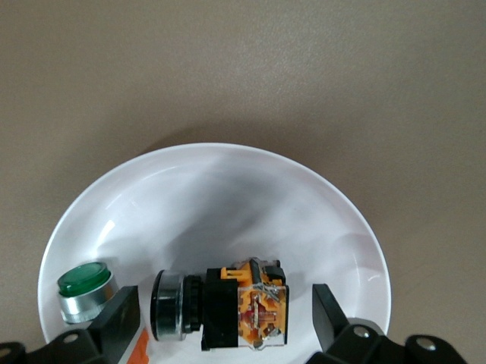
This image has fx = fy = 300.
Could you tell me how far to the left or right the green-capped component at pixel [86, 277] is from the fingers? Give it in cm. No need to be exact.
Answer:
7 centimeters left
